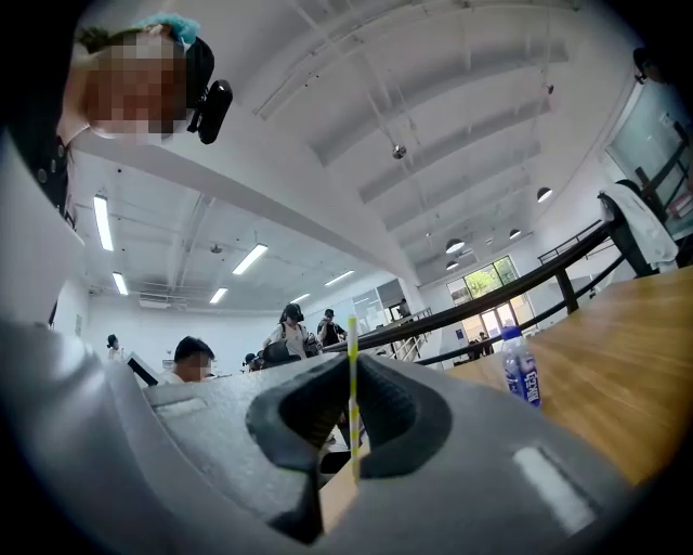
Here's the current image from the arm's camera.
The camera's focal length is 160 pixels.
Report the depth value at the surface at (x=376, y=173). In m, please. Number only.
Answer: 3.394
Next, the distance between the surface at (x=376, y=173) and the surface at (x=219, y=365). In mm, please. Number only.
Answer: 7685
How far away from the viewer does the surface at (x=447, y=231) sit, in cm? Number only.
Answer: 574.0
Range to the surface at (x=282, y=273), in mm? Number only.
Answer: 5665
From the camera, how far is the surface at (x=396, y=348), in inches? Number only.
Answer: 91.4
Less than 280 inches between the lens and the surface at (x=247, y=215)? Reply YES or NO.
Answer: YES
